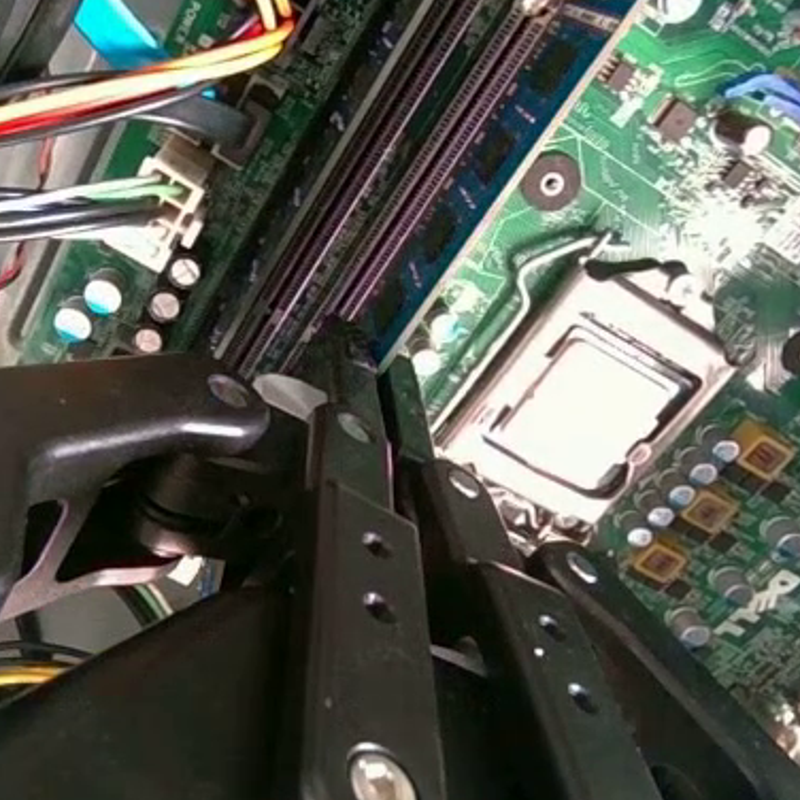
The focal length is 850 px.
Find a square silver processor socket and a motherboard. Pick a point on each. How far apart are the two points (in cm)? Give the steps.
Square silver processor socket: at (609, 375), depth ~ 18.8 cm
Motherboard: at (662, 254), depth ~ 17.8 cm
Offset across the image ~ 2.6 cm
Depth offset = 18.8 - 17.8 = 1.0 cm
Total distance = sqrt(offset across the image**2 + depth offset**2) = sqrt(2.6**2 + 1.0**2) = 2.8 cm
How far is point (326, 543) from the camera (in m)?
0.093
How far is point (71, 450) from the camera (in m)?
0.093
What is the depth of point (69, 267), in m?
0.181
